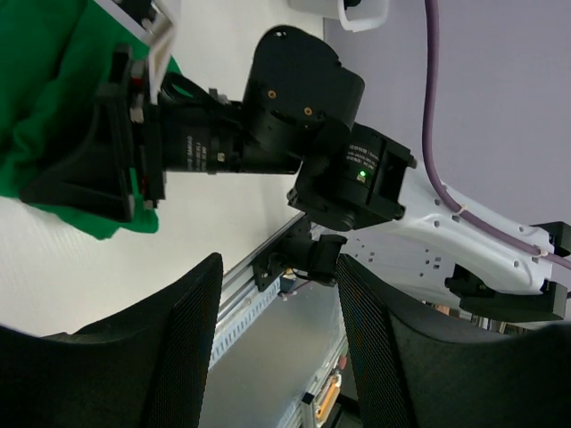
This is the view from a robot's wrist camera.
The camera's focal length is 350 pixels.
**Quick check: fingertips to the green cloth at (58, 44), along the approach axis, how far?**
20.2 cm.

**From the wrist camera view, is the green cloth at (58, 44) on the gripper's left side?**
Yes.

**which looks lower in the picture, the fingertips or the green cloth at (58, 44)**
The fingertips.

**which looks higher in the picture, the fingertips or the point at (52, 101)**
The point at (52, 101).

